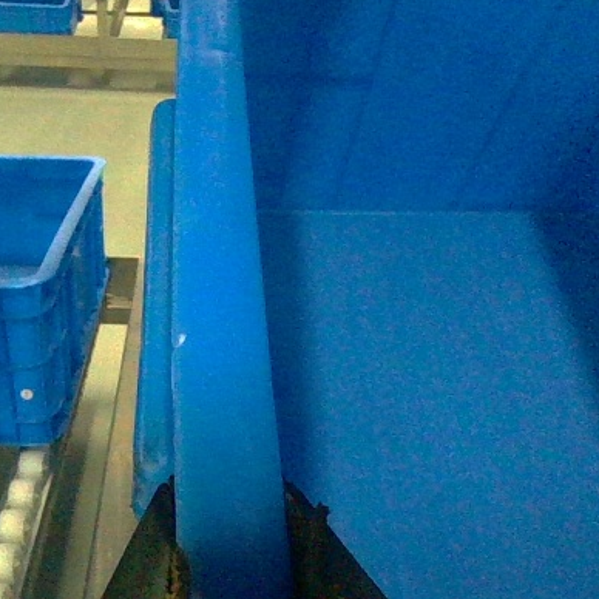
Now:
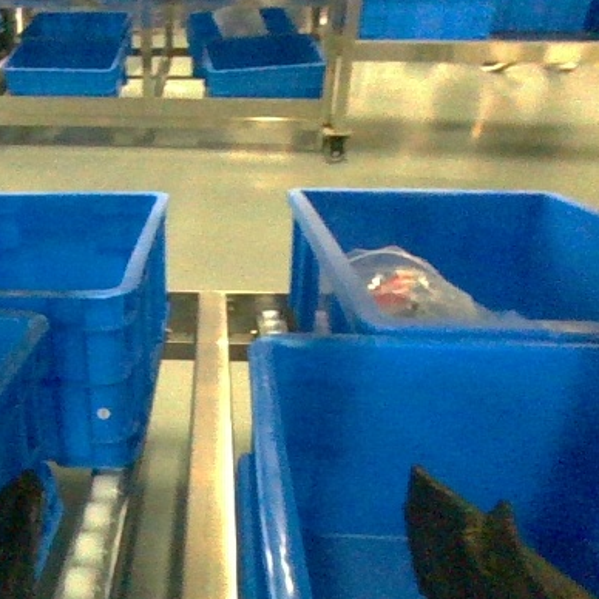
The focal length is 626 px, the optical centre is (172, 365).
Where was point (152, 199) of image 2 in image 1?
[88, 165]
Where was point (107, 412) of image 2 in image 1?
[30, 393]
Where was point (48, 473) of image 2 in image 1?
out of view
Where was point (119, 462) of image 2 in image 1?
[43, 439]
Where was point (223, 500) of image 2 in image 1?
hidden
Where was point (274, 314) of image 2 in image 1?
hidden
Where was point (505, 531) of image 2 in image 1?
on the gripper
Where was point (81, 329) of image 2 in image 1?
out of view
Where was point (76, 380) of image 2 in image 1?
out of view
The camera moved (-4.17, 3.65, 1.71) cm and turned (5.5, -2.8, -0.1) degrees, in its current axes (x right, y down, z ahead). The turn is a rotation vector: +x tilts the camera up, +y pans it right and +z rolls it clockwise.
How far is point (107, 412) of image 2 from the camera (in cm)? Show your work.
Same point in image 1: (30, 393)
Lens distortion: small
With the camera's turn undone = (30, 393) rotated by (-5.5, 2.8, 0.1) degrees = (61, 453)
Parallax in x = 61 - 107 = -46 px
Pixels from centre = 61 - 172 = -111 px
Depth = (focal length * move right - pixels from centre * move ahead) / parallax = (626 * (-4.17) - (-111) * 1.71) / (-46) = (-2610.42 - (-189.81)) / (-46) = -2420.61 / (-46) = 52.6 cm
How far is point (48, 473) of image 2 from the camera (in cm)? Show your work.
Same point in image 1: out of view, so can't triangulate
Estimated depth ≈ 48.8 cm
